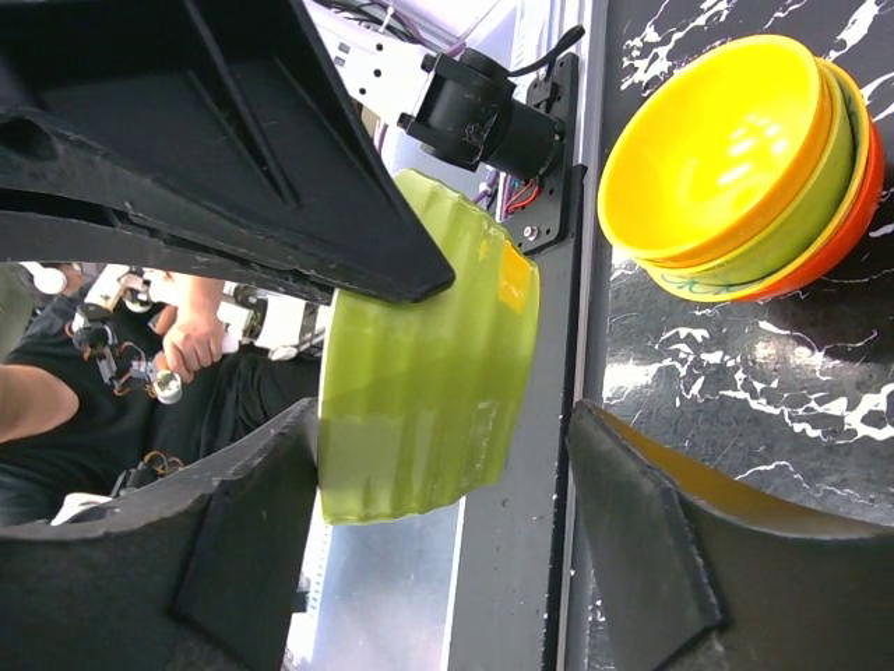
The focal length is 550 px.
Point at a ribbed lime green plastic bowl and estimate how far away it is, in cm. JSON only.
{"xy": [421, 364], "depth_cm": 12.4}
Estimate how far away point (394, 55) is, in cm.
42.2
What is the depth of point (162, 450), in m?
1.068
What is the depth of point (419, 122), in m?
0.440
